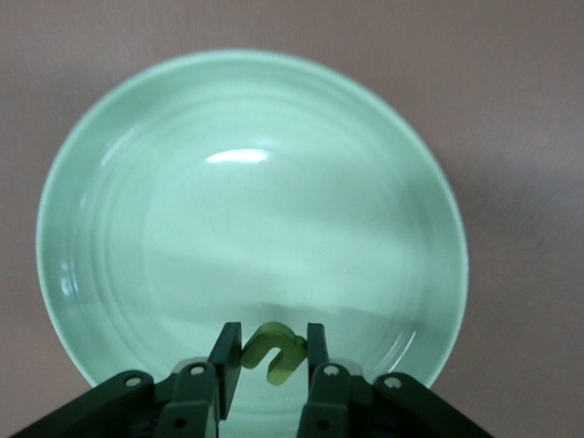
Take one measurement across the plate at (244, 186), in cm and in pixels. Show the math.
Real size: about 18.7 cm
Opposite edges: (38, 217), (459, 217)
Apparent size = 459 - 38 = 421 px
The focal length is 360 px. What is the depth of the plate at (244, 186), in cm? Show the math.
Depth = focal length * real size / apparent size = 360 * 18.7 / 421 = 16.0 cm
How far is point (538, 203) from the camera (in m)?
0.17
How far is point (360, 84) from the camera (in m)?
0.16
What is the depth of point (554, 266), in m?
0.17
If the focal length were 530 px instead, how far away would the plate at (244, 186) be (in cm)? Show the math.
Depth = focal length * real size / apparent size = 530 * 18.7 / 421 = 23.5 cm
